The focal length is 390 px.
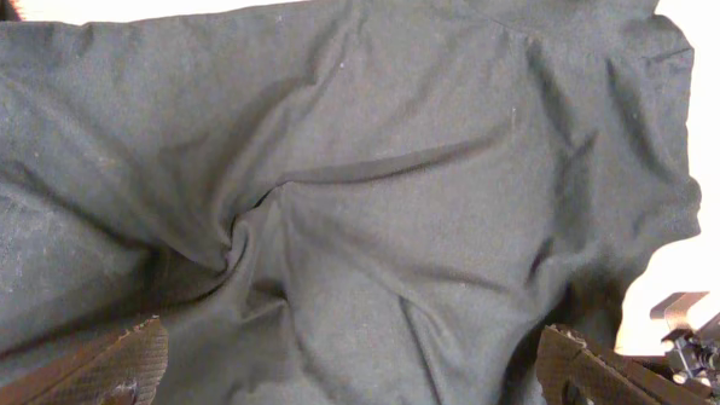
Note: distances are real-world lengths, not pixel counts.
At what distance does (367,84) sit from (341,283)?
0.146 metres

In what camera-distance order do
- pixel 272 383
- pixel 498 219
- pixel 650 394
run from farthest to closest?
pixel 498 219 → pixel 272 383 → pixel 650 394

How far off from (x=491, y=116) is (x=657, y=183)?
0.562 feet

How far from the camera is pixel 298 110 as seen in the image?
271 mm

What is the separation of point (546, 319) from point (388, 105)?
0.727 feet

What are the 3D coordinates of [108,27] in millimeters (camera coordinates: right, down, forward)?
(-158, -110, 241)

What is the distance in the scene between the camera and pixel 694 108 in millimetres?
344

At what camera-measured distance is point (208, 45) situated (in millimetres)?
255

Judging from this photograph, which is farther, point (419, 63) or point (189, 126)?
point (419, 63)

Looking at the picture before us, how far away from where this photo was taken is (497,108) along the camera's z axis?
0.996 ft

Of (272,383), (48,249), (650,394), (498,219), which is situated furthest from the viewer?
(498,219)

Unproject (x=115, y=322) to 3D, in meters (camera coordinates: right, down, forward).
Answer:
(-0.163, 0.080, 0.257)

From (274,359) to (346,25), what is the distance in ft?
0.797

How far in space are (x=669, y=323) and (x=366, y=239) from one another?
191 mm

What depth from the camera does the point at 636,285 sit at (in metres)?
0.348

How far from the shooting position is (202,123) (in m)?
0.258

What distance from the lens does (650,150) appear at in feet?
1.109

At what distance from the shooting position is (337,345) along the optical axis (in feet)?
0.960

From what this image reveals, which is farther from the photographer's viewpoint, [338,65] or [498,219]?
[498,219]

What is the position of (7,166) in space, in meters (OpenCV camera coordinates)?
(-0.217, -0.022, 0.236)

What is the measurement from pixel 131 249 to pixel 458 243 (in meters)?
0.233

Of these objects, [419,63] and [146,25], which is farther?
[419,63]

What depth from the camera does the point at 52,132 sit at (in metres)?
0.240
